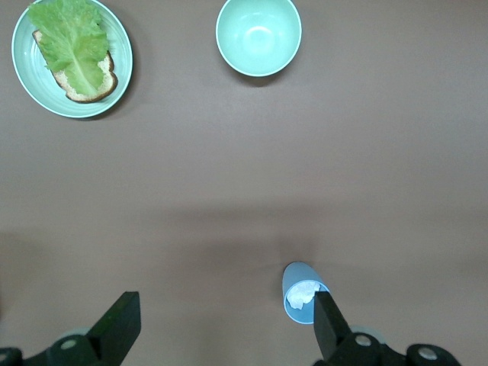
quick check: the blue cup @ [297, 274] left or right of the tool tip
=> right
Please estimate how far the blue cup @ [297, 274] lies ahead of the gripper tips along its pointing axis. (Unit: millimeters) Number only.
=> 342
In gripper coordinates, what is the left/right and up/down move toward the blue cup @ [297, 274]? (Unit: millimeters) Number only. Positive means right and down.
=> [99, 121]
